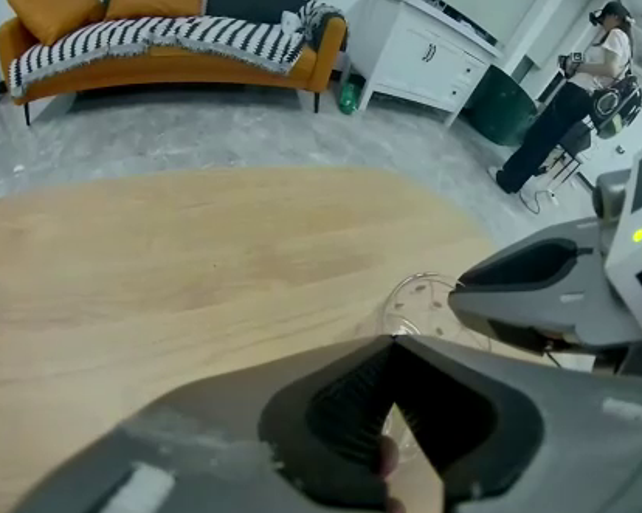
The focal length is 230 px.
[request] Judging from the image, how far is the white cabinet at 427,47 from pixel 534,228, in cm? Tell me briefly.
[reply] Roughly 143 centimetres.
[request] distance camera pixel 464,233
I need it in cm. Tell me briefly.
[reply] Close to 31 centimetres.
